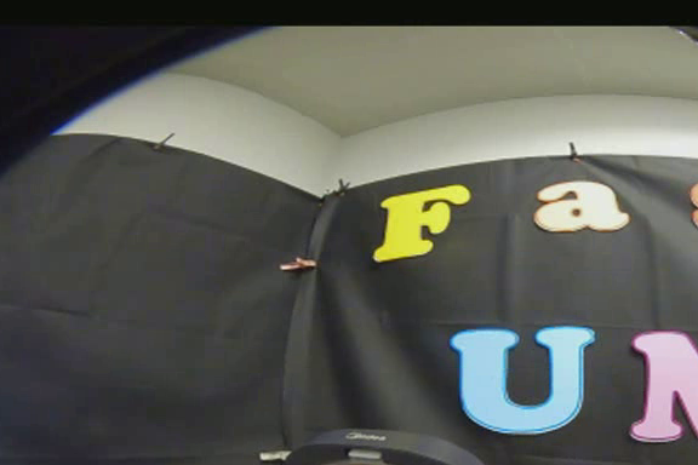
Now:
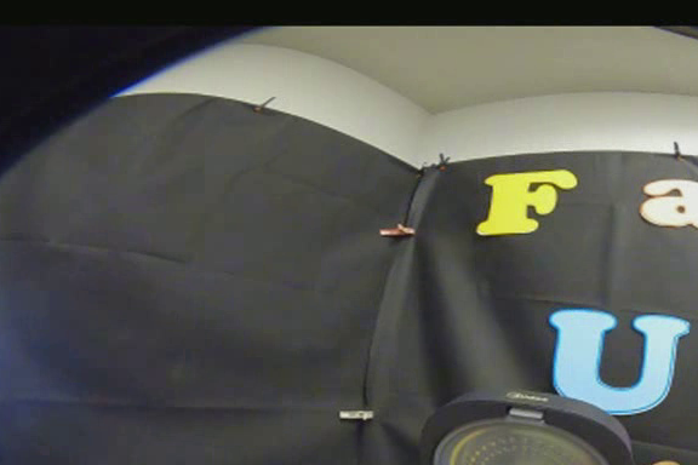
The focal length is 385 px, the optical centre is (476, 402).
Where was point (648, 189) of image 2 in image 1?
[542, 195]
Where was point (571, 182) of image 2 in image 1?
[464, 196]
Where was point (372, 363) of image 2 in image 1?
[286, 403]
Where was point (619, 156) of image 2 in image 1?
[513, 164]
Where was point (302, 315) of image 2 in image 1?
[210, 359]
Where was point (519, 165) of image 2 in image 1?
[415, 184]
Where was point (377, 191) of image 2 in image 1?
[275, 225]
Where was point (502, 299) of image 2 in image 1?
[403, 326]
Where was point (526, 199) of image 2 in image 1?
[420, 219]
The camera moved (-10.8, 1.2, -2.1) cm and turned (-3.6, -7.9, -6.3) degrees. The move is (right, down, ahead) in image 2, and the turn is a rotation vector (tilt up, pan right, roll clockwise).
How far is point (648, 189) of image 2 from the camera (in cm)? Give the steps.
In image 1: (542, 195)
Lens distortion: too large to triangulate
Estimated depth ~ 83.8 cm
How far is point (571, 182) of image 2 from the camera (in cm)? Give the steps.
In image 1: (464, 196)
Lens distortion: too large to triangulate
Estimated depth ~ 94.9 cm
